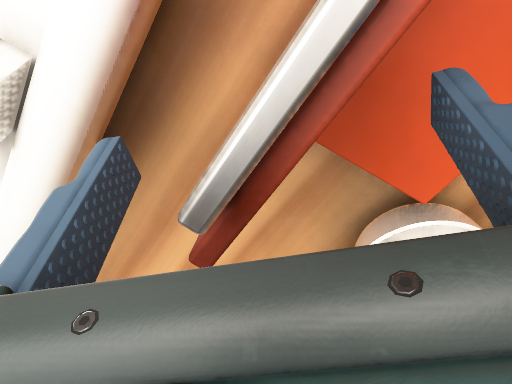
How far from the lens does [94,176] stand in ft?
0.438

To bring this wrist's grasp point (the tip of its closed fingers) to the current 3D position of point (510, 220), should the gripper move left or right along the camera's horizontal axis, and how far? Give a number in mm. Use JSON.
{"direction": "right", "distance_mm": 52}

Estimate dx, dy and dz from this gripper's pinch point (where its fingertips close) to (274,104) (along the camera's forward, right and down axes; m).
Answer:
(-0.074, -0.002, 0.006)

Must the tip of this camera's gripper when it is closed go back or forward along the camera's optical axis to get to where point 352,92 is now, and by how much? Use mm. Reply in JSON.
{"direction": "back", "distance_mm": 62}

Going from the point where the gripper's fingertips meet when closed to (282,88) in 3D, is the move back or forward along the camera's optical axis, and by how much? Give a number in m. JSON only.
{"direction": "back", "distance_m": 0.076}

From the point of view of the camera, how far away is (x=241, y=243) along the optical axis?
364mm

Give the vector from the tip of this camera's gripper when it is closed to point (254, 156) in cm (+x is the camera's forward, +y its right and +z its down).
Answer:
(-6.7, -0.6, 1.6)

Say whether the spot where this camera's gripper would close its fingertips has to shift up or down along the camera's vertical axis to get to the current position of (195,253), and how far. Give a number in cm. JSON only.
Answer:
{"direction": "down", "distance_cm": 4.1}

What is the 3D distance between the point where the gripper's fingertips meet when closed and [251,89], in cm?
13.3

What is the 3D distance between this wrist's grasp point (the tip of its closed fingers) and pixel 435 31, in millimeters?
110

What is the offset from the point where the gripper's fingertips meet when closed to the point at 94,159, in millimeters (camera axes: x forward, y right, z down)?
(-9, -62, 12)

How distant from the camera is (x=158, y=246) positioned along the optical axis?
371 millimetres

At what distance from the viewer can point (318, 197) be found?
0.329m

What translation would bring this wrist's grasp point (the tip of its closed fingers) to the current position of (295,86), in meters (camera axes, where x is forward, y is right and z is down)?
(-0.076, 0.001, 0.004)

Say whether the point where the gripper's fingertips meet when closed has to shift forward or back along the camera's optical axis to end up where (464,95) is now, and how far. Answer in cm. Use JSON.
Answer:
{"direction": "back", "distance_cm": 3.3}

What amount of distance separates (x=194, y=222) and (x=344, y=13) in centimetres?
5.5

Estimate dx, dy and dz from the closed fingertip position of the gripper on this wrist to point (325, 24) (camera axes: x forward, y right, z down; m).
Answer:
(-0.083, 0.006, -0.005)

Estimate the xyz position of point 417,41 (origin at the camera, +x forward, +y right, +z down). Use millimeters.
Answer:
(203, 80, -74)
